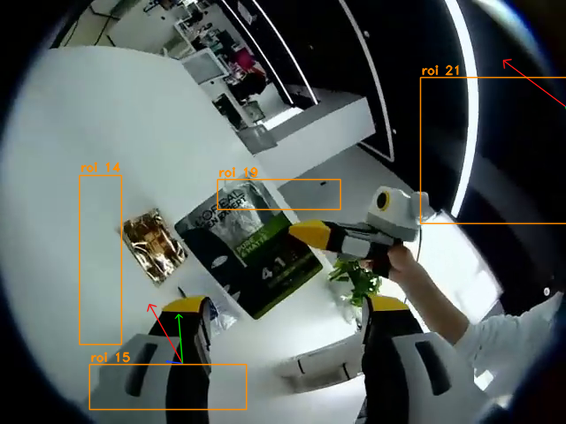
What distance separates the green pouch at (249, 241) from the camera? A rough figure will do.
20 cm

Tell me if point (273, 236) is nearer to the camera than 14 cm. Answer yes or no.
no

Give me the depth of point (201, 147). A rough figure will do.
38 cm

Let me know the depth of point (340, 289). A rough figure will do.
95 cm

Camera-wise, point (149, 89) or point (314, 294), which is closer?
point (149, 89)

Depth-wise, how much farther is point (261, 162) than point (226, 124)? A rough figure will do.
212 cm

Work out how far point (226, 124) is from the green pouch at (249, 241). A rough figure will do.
78 cm

